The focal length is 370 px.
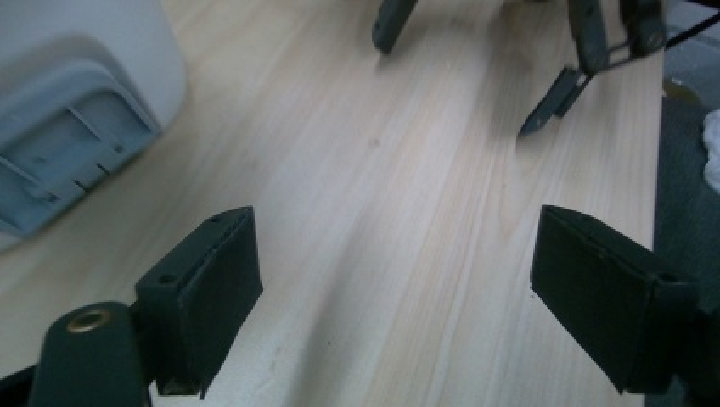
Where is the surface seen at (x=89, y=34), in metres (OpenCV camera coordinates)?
(-0.096, -0.060, 0.129)

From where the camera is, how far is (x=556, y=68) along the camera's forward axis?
23.3 centimetres

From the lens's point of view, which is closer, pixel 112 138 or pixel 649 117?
pixel 112 138

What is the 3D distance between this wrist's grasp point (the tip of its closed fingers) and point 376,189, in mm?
79

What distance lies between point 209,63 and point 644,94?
266mm

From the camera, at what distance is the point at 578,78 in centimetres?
18.0

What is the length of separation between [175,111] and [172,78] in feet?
0.055

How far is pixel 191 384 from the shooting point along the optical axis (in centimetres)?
6.6

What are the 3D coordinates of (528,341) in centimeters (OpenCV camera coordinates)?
(7.3, 6.0, 15.9)

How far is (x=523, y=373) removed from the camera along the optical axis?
15.3cm

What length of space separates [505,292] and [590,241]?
0.099m

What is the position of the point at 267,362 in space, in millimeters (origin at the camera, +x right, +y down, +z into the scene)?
(-38, 64, 149)

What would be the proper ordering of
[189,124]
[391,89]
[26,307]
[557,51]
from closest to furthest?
[26,307] → [189,124] → [391,89] → [557,51]

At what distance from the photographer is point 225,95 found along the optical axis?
0.672 ft

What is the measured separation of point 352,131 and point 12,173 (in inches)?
5.68

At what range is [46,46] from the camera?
122 millimetres

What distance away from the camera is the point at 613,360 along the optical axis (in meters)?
0.071

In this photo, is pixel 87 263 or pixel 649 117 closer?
pixel 87 263

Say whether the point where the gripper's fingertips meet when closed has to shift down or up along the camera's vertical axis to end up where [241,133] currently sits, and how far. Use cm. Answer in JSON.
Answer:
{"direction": "up", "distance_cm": 3.3}

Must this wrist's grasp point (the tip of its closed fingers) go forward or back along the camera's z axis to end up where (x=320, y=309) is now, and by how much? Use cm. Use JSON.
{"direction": "forward", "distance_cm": 5.2}

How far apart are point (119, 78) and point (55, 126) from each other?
3.0 centimetres

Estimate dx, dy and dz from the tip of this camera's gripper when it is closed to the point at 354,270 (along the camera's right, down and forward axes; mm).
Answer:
(-8, 35, 60)

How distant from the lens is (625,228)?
7.36 inches

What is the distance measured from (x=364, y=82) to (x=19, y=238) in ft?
0.592

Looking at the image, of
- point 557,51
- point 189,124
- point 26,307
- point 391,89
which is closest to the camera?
point 26,307

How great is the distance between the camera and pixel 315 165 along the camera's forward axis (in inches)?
7.47

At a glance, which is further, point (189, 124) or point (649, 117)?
point (649, 117)
